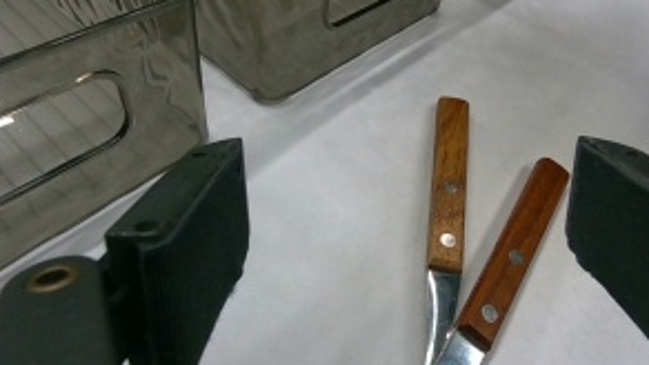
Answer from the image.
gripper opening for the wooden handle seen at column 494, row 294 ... 1.4 centimetres.
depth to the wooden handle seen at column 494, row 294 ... 17.0 centimetres.
